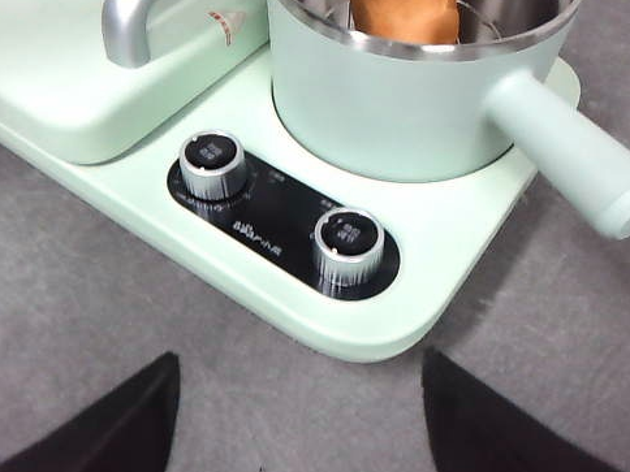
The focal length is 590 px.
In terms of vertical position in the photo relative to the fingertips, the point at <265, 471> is further down.
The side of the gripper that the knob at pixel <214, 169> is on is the left.
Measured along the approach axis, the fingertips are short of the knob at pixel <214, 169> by 182 mm.
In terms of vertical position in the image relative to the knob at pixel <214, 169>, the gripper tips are further down.
